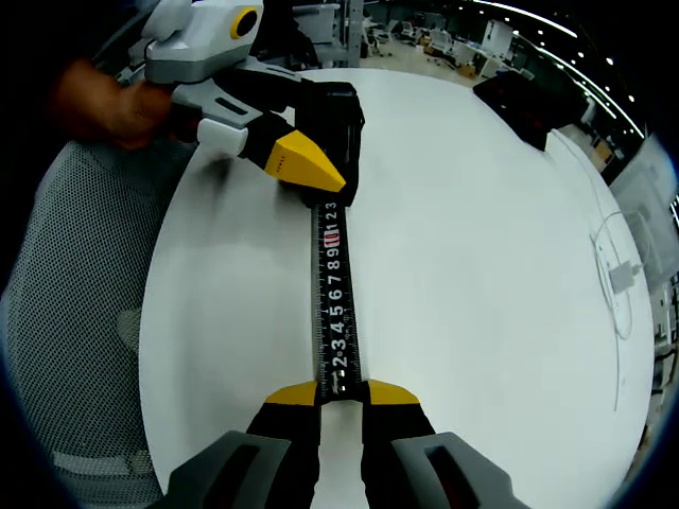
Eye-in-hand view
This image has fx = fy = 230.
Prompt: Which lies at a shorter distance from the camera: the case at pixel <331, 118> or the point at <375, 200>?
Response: the case at pixel <331, 118>

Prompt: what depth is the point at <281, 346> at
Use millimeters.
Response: 134 mm

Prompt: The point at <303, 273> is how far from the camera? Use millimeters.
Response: 154 mm

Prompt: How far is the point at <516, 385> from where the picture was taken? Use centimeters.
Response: 11.8 cm

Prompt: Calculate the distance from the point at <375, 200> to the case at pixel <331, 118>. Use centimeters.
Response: 7.7 cm

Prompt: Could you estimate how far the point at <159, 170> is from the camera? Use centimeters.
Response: 18.7 cm

